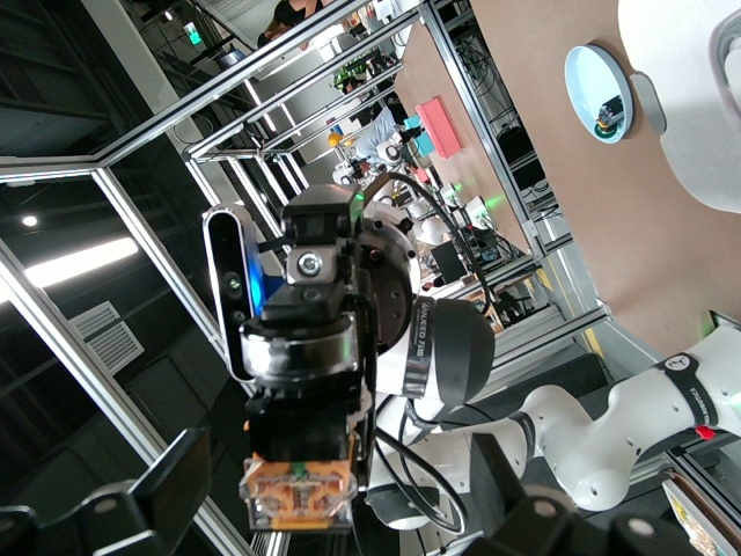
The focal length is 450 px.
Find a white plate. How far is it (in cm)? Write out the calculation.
Position in the image: (595, 78)
Opposite edges: (576, 47), (621, 137)
Apparent size = √((621 - 576)² + (137 - 47)²) = 101 px
True size ≈ 17.6 cm
Depth = focal length · true size / apparent size = 450 · 17.6 / 101 = 78.4 cm
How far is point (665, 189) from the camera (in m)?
0.774
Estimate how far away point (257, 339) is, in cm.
17.3
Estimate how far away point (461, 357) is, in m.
0.385
